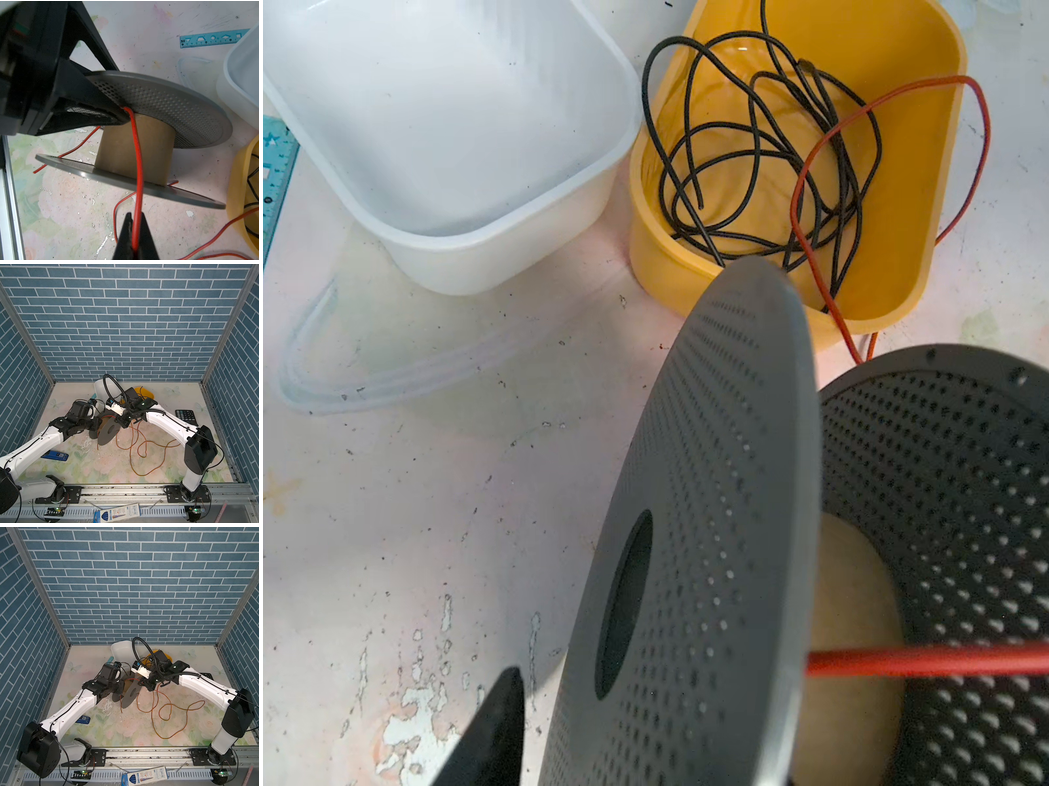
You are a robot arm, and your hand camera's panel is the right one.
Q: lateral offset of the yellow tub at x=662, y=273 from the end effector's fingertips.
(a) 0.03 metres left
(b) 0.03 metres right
b

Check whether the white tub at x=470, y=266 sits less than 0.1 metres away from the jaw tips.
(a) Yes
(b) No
b

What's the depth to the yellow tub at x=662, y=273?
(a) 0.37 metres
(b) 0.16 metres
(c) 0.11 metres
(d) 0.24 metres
d

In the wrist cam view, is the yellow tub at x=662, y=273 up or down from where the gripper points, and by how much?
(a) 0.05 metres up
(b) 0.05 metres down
a

